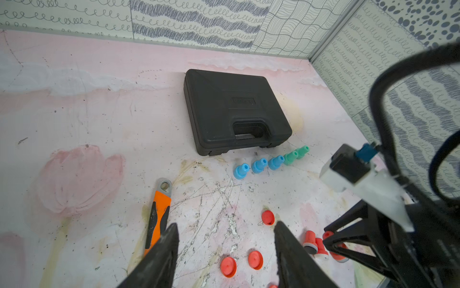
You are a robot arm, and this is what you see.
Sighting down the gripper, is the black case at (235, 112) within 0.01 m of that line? No.
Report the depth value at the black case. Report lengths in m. 0.351 m.
